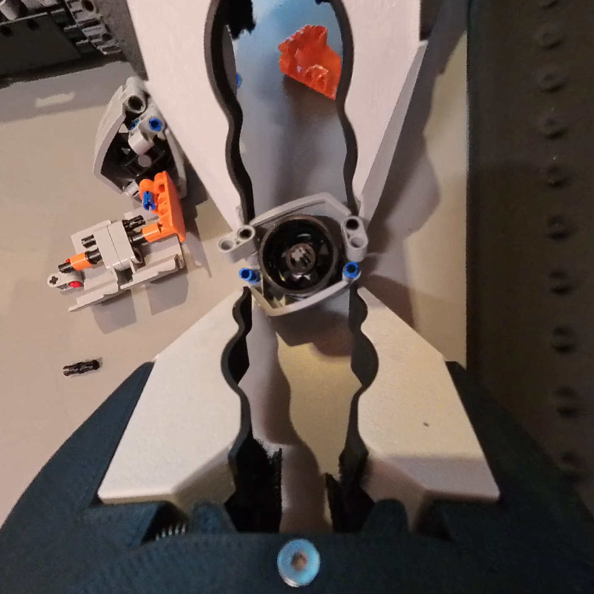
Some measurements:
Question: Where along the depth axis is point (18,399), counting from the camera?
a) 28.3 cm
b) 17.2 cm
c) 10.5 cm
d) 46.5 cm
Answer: b)

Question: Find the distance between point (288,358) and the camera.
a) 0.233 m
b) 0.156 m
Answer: b)

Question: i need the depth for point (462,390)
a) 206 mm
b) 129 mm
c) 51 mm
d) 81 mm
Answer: d)

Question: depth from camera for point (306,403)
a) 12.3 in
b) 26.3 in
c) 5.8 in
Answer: c)

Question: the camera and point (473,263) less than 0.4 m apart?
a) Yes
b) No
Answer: a)

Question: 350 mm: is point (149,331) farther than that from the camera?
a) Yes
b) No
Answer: b)

